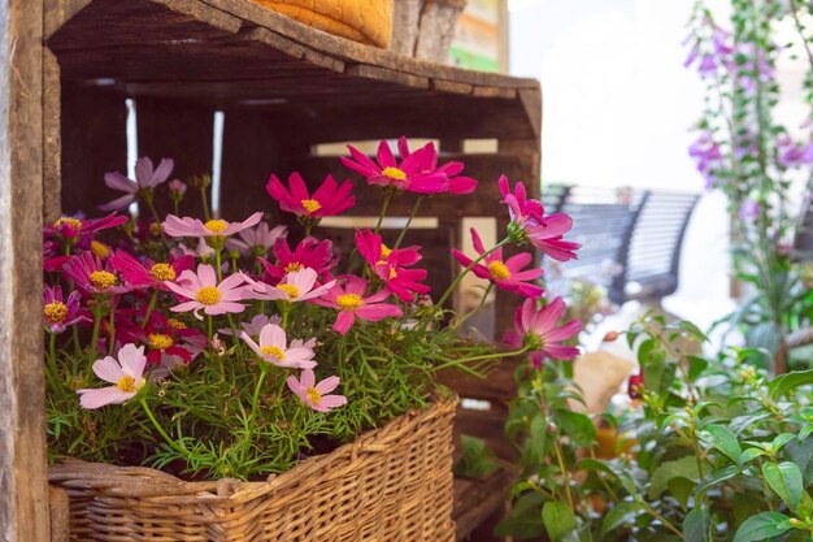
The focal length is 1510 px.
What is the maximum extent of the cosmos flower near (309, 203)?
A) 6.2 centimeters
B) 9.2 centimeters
A
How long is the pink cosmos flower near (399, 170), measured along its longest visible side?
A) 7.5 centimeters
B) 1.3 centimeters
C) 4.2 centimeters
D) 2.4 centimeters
A
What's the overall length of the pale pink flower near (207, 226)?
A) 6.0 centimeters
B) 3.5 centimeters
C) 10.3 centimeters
A
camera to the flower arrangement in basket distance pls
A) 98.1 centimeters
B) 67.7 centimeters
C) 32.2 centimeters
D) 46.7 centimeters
A
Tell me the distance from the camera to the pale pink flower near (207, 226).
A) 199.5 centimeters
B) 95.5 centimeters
B
